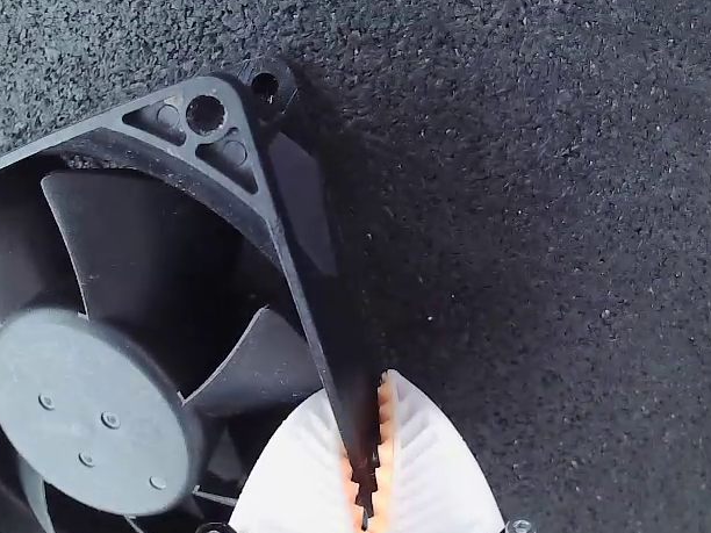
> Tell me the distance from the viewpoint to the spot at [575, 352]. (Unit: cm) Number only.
11.4
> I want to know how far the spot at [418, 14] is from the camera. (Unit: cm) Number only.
9.4
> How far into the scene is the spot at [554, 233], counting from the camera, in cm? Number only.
10.5
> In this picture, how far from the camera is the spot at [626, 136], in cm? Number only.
9.6
